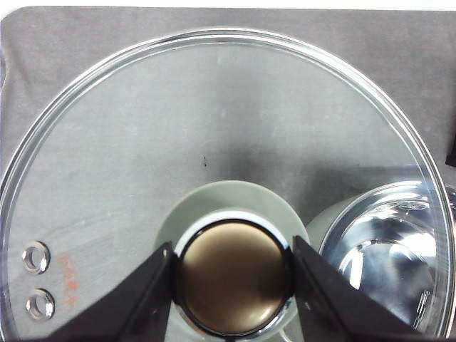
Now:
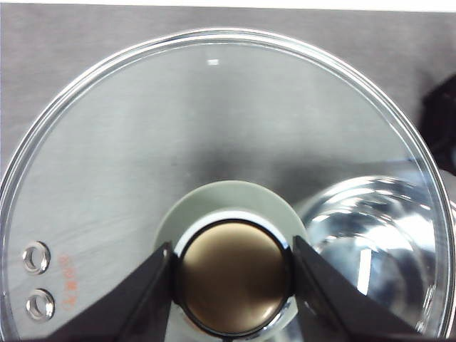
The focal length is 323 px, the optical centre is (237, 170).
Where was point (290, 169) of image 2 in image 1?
[319, 171]
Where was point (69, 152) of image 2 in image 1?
[104, 150]
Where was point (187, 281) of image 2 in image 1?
moved
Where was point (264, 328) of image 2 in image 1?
moved
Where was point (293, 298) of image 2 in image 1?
moved
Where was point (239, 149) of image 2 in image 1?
[267, 150]
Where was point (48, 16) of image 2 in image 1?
[84, 18]
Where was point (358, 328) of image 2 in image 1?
on the gripper
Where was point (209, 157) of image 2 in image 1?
[238, 157]
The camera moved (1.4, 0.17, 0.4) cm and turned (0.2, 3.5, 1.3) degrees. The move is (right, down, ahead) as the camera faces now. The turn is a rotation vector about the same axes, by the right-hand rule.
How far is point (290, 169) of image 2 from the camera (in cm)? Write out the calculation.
Match in image 1: (319, 171)
Lens distortion: small
With the camera's turn undone = (319, 171) rotated by (-0.2, -3.5, -1.3) degrees = (298, 170)
Disparity in x = 298 - 290 = 8 px, too small to triangulate
Estimated depth: about 49.7 cm
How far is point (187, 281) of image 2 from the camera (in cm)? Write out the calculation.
Match in image 1: it moved, so can't triangulate
Estimated depth: about 10.9 cm
